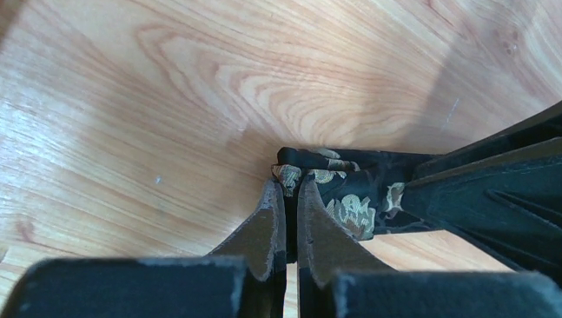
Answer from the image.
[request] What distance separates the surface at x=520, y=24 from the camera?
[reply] Looks like 22.7 centimeters.
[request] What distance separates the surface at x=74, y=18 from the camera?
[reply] Looks like 12.7 centimeters.
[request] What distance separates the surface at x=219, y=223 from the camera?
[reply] Looks like 16.5 centimeters.
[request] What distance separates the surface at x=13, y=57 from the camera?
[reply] Looks like 12.3 centimeters.
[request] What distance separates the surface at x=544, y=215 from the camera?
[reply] Looks like 13.7 centimeters.
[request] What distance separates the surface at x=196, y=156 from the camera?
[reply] Looks like 15.5 centimeters.
